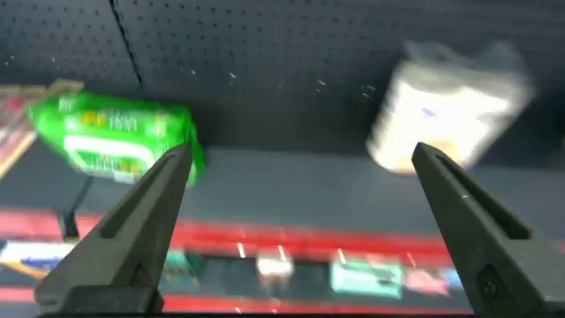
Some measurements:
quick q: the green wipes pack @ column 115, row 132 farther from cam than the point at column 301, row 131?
nope
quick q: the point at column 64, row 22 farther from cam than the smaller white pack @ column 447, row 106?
yep
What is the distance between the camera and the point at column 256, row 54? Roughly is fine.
approximately 21 in
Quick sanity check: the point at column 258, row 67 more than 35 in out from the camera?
nope
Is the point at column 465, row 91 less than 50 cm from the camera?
yep
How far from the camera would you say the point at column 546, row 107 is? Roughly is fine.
approximately 23 in
